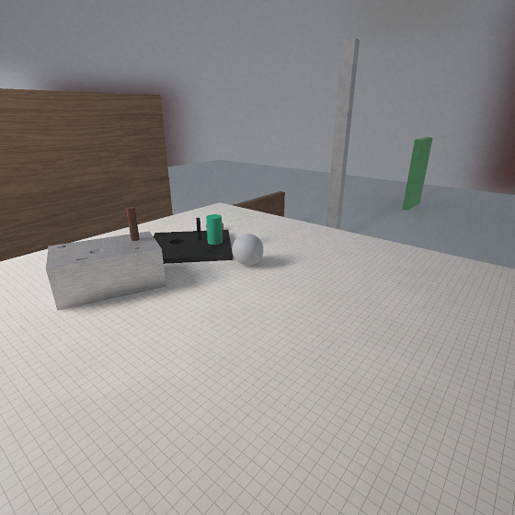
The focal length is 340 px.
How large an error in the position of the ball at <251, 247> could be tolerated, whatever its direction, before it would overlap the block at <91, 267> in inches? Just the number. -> 5.3
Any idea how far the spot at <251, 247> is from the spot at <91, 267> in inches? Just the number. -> 10.4
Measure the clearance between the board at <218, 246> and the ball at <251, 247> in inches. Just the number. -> 0.4
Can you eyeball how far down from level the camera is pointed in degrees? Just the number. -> 24
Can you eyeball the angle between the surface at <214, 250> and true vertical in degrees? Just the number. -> 90
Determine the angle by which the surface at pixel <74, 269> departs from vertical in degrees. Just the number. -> 0
